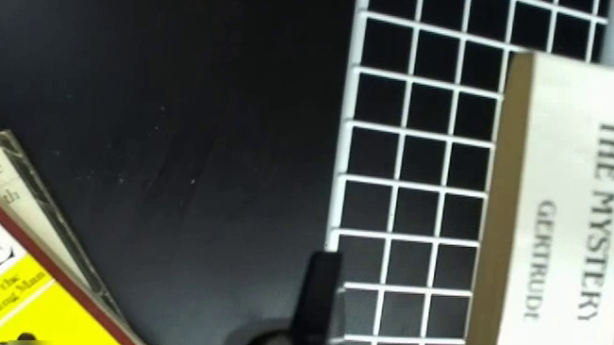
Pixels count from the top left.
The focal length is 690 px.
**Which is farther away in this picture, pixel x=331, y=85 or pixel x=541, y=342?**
pixel x=331, y=85

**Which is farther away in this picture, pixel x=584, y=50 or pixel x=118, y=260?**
pixel x=584, y=50

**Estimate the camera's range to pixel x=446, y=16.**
56.1 centimetres

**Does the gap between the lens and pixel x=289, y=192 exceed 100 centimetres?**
no

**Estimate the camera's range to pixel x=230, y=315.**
52.6 centimetres

